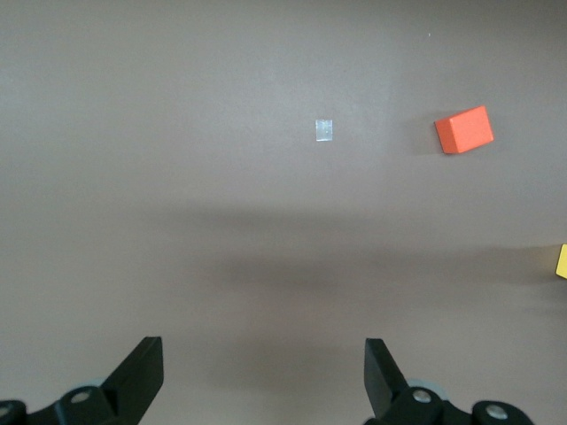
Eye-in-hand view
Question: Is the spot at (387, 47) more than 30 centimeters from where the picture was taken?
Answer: yep

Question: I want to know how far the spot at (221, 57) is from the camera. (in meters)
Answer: About 0.485 meters from the camera.

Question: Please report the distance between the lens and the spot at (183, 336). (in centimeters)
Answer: The depth is 56.7 centimeters.

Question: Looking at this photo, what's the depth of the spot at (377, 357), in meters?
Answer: It's 0.130 meters away.

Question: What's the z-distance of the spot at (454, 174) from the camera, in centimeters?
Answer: That's 51.1 centimeters.

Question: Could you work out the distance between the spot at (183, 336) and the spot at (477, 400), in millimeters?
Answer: ~507 millimeters

